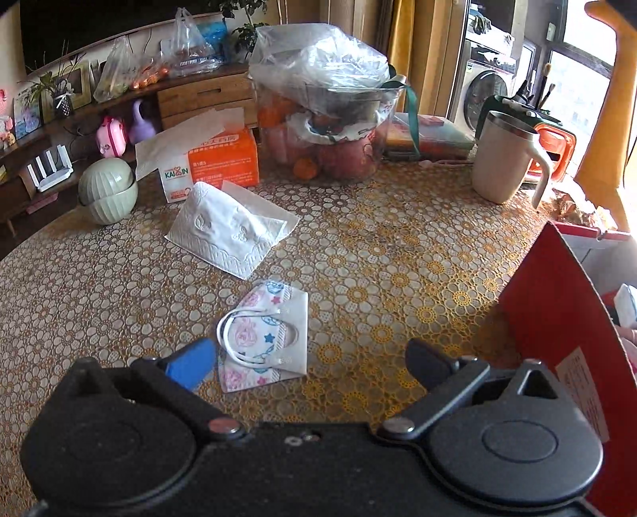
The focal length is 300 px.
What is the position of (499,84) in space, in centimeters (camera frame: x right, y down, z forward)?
(125.4, -125.4, 141.1)

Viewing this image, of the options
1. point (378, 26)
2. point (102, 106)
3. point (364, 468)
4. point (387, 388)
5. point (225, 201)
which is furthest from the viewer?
point (378, 26)

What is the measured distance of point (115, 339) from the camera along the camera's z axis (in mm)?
226

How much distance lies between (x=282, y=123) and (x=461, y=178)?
1.015 feet

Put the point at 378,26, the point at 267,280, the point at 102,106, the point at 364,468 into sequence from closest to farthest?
the point at 364,468 < the point at 267,280 < the point at 102,106 < the point at 378,26

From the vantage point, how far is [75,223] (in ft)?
1.120

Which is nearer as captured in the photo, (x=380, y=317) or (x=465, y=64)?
(x=380, y=317)

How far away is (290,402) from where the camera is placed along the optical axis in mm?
202

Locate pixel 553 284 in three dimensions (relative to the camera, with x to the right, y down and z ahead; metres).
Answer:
(0.192, 0.011, 0.180)

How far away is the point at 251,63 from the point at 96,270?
0.303 m

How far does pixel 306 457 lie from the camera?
0.167 feet

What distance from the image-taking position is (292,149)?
375 mm

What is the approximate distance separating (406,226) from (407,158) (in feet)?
0.615

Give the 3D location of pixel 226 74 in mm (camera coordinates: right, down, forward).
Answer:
(-416, -945, 1156)

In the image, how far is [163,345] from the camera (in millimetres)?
227

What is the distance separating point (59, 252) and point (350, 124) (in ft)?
1.429

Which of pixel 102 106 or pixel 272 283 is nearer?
pixel 272 283

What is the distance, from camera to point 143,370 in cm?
8.0

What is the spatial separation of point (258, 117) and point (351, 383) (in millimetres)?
350

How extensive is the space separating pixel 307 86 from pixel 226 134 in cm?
12.7

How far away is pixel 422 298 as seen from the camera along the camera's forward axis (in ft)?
0.886

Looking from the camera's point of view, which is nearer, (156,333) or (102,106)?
(156,333)

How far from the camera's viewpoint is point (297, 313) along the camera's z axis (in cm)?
25.1
